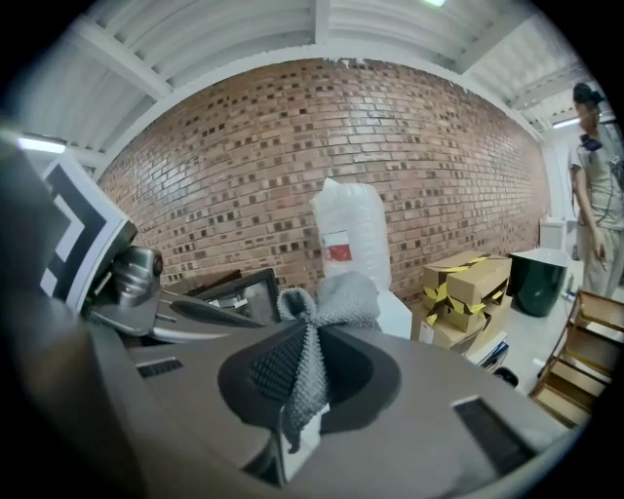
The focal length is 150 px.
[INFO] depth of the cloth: 10.1cm
